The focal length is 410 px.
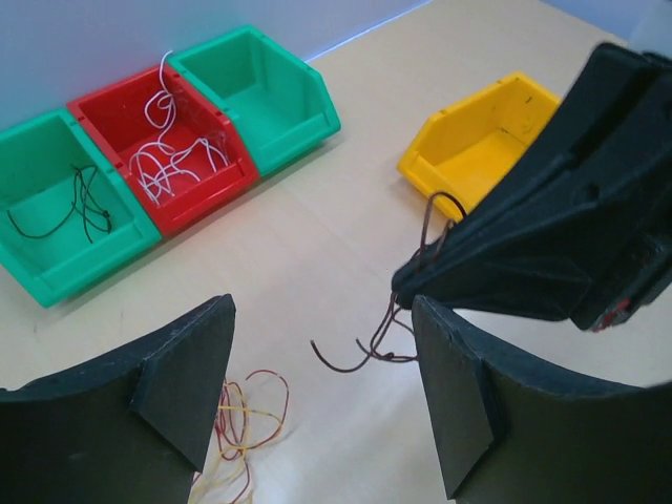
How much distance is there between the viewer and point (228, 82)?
1.777ft

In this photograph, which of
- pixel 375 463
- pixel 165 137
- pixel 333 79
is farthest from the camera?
pixel 333 79

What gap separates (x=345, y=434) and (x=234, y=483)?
9.4 centimetres

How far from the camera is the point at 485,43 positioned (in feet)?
2.090

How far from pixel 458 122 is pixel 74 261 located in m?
0.413

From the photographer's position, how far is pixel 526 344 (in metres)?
0.379

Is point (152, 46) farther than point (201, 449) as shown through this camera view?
Yes

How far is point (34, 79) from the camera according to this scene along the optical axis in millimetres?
404

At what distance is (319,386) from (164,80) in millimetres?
391

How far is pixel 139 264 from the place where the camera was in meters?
0.422

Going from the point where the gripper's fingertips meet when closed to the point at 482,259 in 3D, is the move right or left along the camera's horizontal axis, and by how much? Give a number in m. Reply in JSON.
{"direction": "right", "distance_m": 0.062}

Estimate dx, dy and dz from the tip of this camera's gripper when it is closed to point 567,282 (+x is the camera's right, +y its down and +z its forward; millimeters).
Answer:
(103, -6, 23)

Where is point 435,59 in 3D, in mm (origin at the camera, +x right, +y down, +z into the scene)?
(145, -299, 615)

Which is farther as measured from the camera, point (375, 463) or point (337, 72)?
point (337, 72)

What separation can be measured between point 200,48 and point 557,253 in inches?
18.99

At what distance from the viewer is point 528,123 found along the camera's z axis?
485 millimetres

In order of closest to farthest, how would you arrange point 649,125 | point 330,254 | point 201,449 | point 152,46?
point 201,449
point 649,125
point 330,254
point 152,46

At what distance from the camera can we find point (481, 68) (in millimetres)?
603

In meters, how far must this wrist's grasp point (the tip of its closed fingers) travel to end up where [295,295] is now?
0.259

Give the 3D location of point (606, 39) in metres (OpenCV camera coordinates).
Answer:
(0.426, -0.348, 0.647)

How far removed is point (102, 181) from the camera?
46.5 centimetres

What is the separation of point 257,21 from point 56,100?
0.258 meters

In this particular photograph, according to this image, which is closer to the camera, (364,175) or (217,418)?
(217,418)

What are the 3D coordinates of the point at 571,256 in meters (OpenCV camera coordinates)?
(0.096, 0.000, 0.168)

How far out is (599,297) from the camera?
169mm

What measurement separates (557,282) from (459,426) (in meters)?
0.110

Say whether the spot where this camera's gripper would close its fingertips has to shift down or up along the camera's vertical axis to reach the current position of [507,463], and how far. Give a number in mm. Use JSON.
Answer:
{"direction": "down", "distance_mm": 18}
